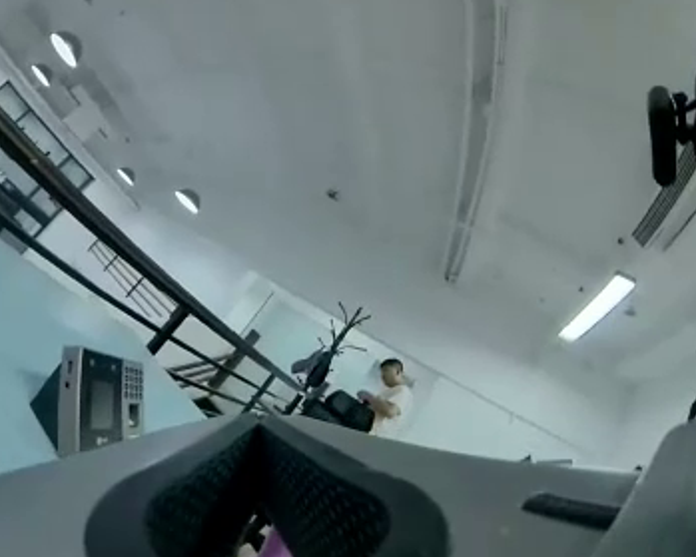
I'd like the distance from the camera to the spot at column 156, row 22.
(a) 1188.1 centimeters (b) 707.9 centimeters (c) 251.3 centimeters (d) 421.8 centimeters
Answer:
c
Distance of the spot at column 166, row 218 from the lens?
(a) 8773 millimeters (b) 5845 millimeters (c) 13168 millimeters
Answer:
b
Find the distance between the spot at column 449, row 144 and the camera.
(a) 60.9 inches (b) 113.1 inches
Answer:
b
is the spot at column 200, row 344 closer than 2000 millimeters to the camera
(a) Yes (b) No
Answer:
b
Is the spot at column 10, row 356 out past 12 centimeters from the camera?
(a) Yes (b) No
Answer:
a
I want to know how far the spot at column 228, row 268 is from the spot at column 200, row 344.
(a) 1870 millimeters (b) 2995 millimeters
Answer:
a
